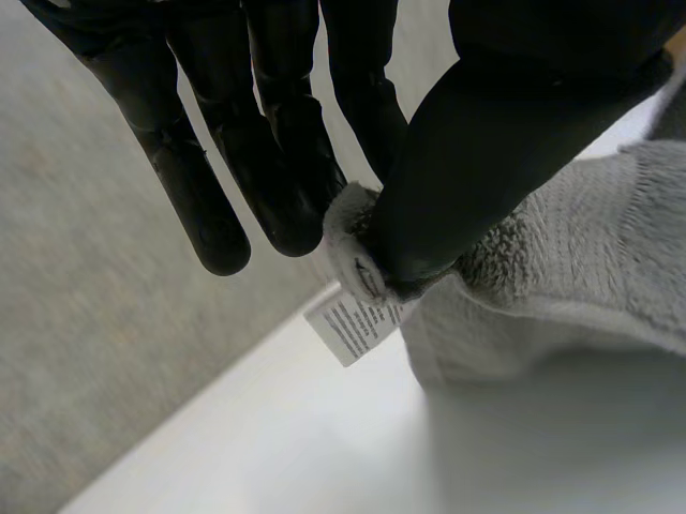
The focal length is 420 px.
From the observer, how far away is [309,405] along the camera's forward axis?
0.498 metres

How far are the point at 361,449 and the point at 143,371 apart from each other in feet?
1.309

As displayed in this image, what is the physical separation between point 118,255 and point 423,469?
0.502 m

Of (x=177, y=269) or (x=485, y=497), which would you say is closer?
(x=485, y=497)

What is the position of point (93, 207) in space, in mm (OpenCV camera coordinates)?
(-349, -75, 583)

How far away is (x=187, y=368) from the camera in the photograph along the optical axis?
2.180 ft

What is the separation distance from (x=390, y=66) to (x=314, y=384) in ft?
1.987

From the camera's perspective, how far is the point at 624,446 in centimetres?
28.3

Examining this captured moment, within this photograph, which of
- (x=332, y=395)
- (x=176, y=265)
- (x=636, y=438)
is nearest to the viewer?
(x=636, y=438)

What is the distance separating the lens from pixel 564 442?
0.999 feet

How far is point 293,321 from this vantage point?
2.362 ft

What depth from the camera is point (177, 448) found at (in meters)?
0.569

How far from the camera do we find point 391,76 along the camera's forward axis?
0.803m

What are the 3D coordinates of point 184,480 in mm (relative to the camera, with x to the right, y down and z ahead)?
(-189, 262, 497)

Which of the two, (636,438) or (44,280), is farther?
(44,280)

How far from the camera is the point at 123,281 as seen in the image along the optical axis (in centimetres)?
61.0

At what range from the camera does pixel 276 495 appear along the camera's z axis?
15.85 inches

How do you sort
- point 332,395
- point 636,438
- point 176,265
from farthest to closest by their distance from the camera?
point 176,265
point 332,395
point 636,438

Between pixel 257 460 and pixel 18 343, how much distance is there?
36.8 cm

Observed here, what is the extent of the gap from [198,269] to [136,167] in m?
0.174

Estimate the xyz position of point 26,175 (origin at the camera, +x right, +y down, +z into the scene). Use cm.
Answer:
(-41.2, -11.1, 54.1)

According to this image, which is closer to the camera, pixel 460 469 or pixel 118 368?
pixel 460 469

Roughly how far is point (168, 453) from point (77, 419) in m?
0.150
